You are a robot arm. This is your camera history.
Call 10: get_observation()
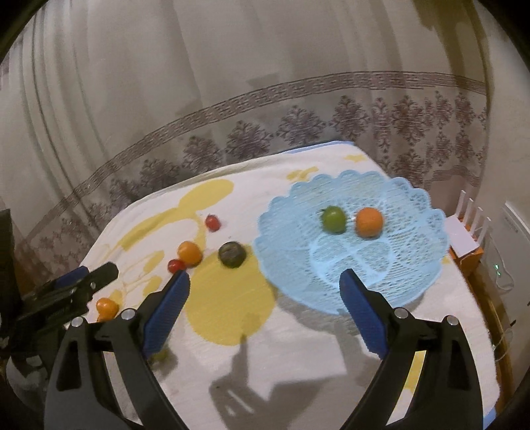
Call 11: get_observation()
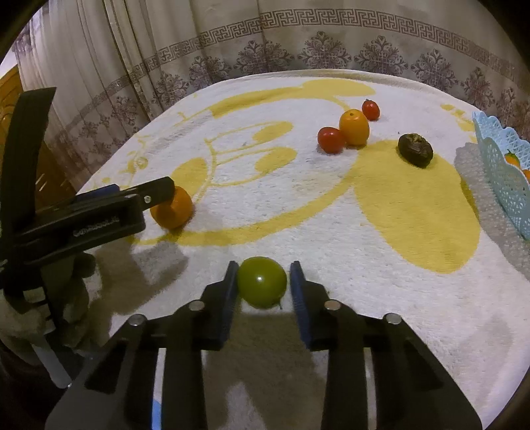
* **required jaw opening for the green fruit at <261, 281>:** 28 mm
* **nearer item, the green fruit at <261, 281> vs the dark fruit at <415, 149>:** the green fruit
